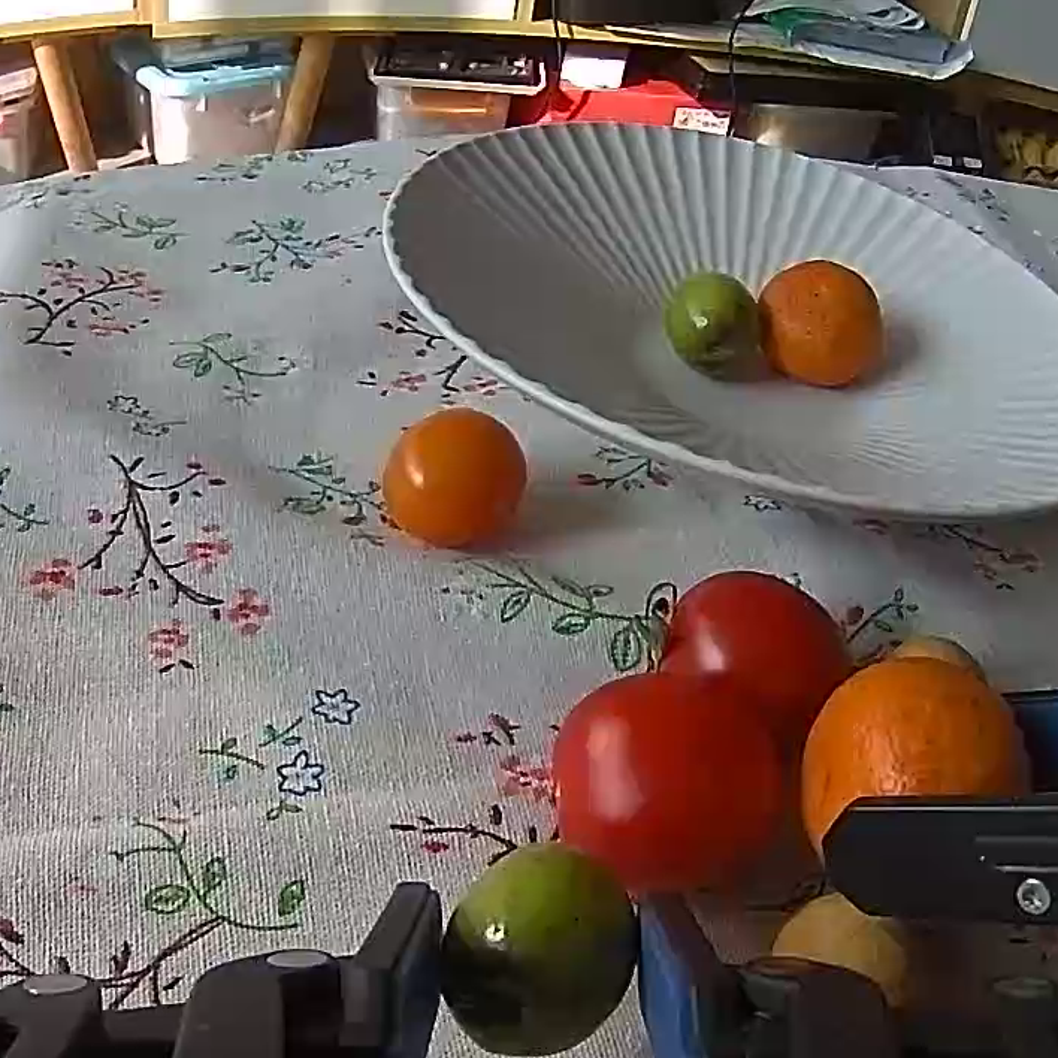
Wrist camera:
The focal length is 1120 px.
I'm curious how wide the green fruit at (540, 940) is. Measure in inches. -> About 1.1 inches
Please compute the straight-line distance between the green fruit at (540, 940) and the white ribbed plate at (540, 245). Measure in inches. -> About 8.9 inches
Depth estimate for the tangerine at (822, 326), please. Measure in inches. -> About 11.4 inches
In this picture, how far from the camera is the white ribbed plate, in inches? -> About 12.0 inches
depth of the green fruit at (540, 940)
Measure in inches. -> About 5.5 inches
